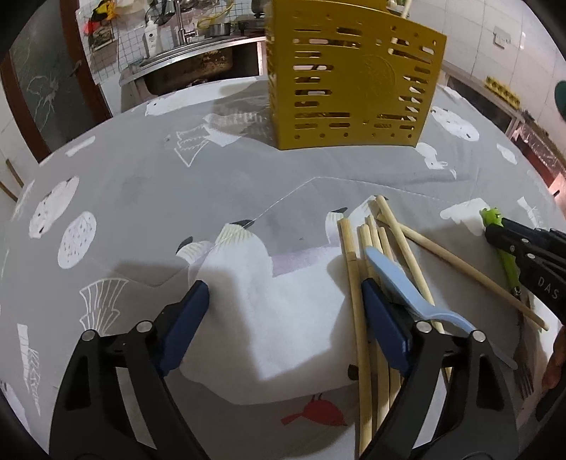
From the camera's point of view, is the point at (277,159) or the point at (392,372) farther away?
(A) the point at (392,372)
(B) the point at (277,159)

B

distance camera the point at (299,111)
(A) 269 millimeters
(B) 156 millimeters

B

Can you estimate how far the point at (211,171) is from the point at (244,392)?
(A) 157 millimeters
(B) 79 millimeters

A

